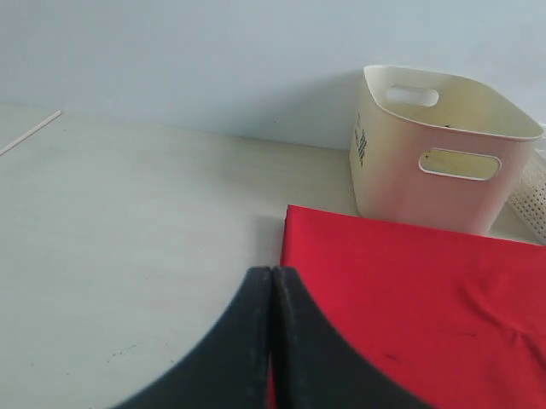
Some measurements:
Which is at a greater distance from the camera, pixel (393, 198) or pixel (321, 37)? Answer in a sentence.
Out of pixel (393, 198) and pixel (321, 37), the one further from the camera is pixel (321, 37).
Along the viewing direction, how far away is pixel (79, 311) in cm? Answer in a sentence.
Pixel (79, 311) appears at a camera distance of 34.7 cm.
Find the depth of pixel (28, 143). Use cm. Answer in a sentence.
The camera's distance to pixel (28, 143) comes out to 58.1 cm.
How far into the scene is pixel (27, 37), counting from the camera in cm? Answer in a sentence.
Pixel (27, 37) appears at a camera distance of 62.3 cm.
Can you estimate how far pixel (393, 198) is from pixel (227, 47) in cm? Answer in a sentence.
In the real scene, pixel (227, 47) and pixel (393, 198) are separated by 32.3 cm, point to point.
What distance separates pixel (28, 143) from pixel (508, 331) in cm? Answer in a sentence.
The distance from pixel (28, 143) to pixel (508, 331) is 60.8 cm.
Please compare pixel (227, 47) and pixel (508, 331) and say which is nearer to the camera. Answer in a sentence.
Pixel (227, 47) and pixel (508, 331) differ in depth, and the closer of them is pixel (508, 331).
